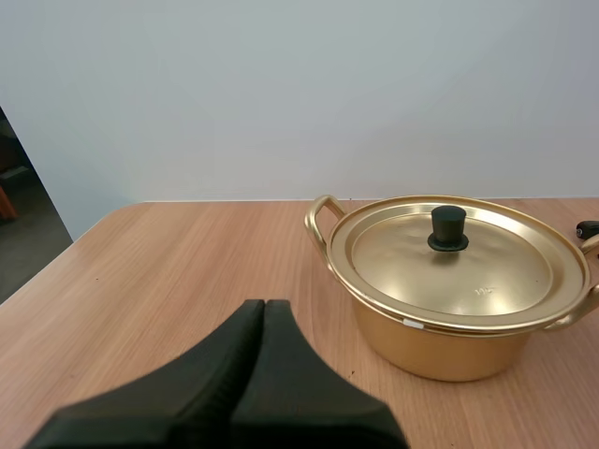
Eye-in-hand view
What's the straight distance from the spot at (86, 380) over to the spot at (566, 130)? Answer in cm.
54.3 cm.
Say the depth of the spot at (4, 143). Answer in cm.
247.2 cm.
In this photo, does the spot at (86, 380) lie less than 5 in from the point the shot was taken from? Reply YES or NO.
NO.
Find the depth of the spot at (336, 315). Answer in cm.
31.5 cm.
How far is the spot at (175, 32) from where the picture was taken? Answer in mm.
411 mm.
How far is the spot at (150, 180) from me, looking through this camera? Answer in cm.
52.4 cm.
